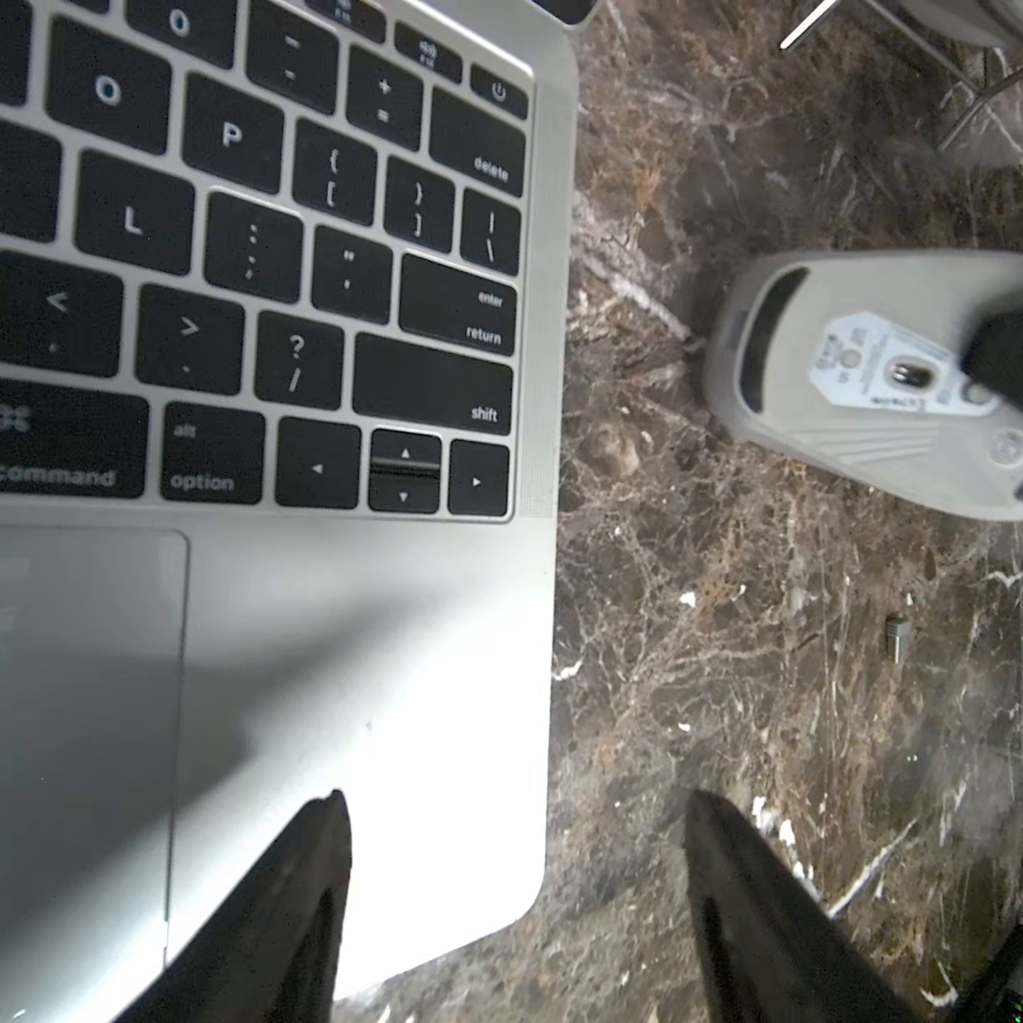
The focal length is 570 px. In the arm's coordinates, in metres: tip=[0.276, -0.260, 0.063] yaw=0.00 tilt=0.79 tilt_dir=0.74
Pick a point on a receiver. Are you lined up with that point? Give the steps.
Receiver: pixel (898, 638)
Spot straight below the gripper: (405, 742)
Gap right in the image ~ 0.263 m
Gap up in the image ~ -0.010 m, ignoring height (the point only appears above the landing spot because of the viewpoint)
Image right, in the arm's axes = (cos(yaw), sin(yaw)) = (cos(0.00), sin(0.00)) = (1.000, 0.000)
Image up, in the arm's axes = (-sin(yaw), cos(yaw)) = (0.000, 1.000)
Move = gap right * image right + gap up * image up = 0.263 * (1.000, 0.000) + (-0.010) * (0.000, 1.000) = (0.263, -0.010) m
New position = tip + move = (0.276, -0.260) + (0.263, -0.010) = (0.539, -0.270) m
Distance to move = sqrt(0.263**2 + (-0.010)**2) = 0.263 m
Lined up (within 0.02 m)? 0.263 >= 0.02, so no
